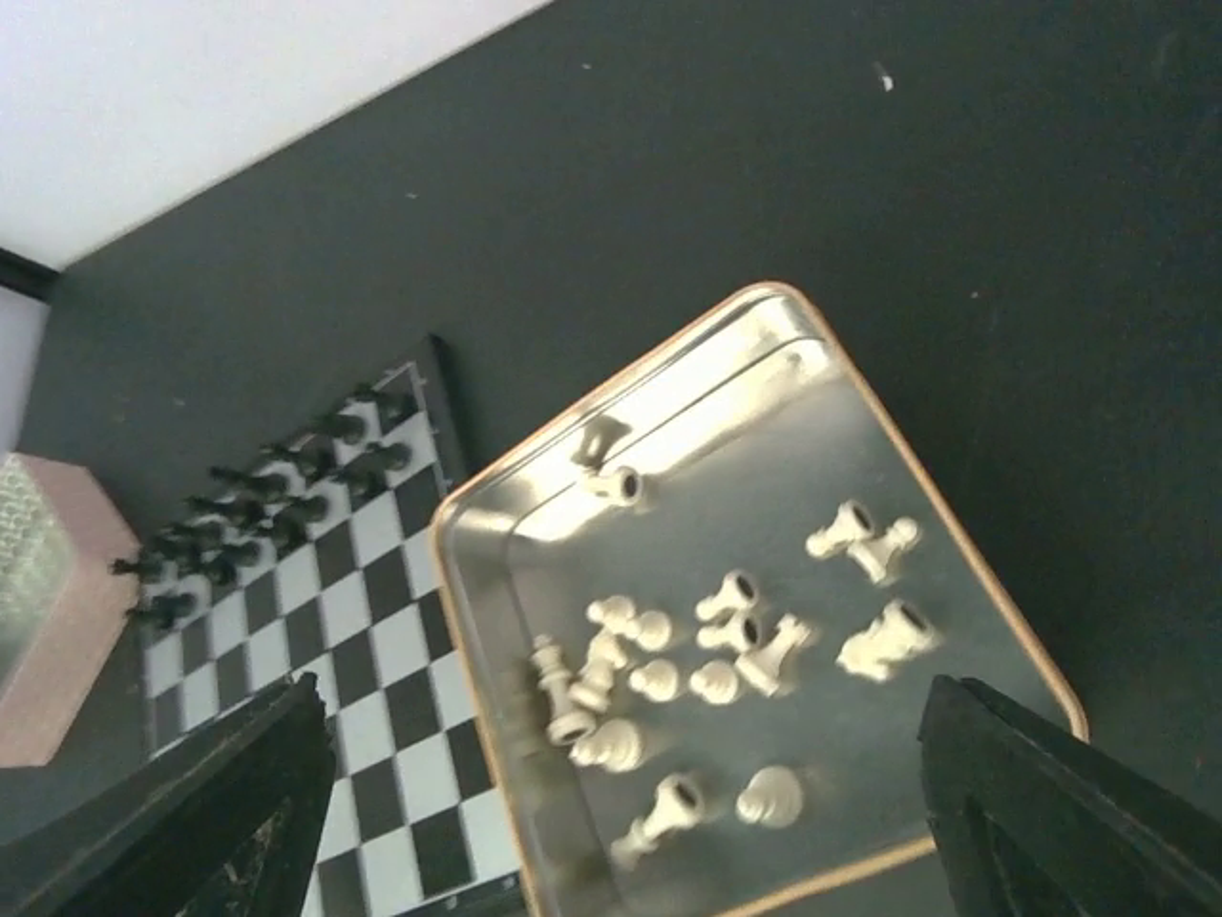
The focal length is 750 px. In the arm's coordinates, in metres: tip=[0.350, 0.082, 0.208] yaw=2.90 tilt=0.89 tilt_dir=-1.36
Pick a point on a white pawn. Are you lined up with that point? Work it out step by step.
White pawn: at (770, 803)
Going straight down, the gripper lands at: (892, 712)
Error right in the picture ~ -0.042 m
Error up in the picture ~ -0.030 m
Picture right, in the arm's axes = (cos(yaw), sin(yaw)) = (cos(2.90), sin(2.90)) = (-0.971, 0.239)
Picture up, in the arm's axes = (-sin(yaw), cos(yaw)) = (-0.239, -0.971)
Move = error right * picture right + error up * picture up = -0.042 * (-0.971, 0.239) + (-0.030) * (-0.239, -0.971) = (0.048, 0.019) m
New position = tip + move = (0.350, 0.082) + (0.048, 0.019) = (0.398, 0.101) m
Distance to move = sqrt(0.048**2 + 0.019**2) = 0.052 m
Lined up (within 0.02 m)? 0.052 >= 0.02, so no
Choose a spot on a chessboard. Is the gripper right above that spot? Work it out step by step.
Chessboard: at (333, 600)
Going straight down, the gripper lands at: (892, 712)
Error right in the picture ~ -0.272 m
Error up in the picture ~ 0.055 m
Picture right, in the arm's axes = (cos(yaw), sin(yaw)) = (cos(2.90), sin(2.90)) = (-0.971, 0.239)
Picture up, in the arm's axes = (-sin(yaw), cos(yaw)) = (-0.239, -0.971)
Move = error right * picture right + error up * picture up = -0.272 * (-0.971, 0.239) + 0.055 * (-0.239, -0.971) = (0.251, -0.118) m
New position = tip + move = (0.350, 0.082) + (0.251, -0.118) = (0.601, -0.036) m
Distance to move = sqrt(0.251**2 + (-0.118)**2) = 0.277 m
Lined up (within 0.02 m)? 0.277 >= 0.02, so no
